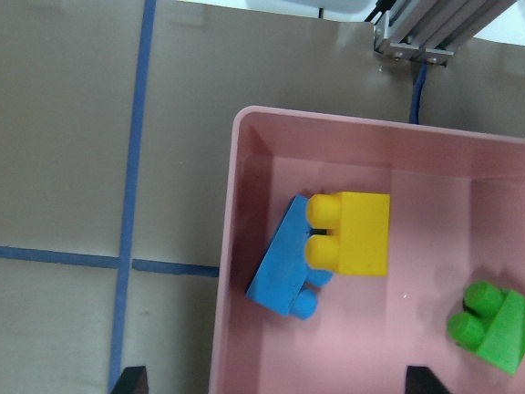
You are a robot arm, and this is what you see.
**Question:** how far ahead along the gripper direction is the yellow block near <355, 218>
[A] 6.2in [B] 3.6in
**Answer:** A

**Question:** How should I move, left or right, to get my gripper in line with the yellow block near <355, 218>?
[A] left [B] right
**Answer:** B

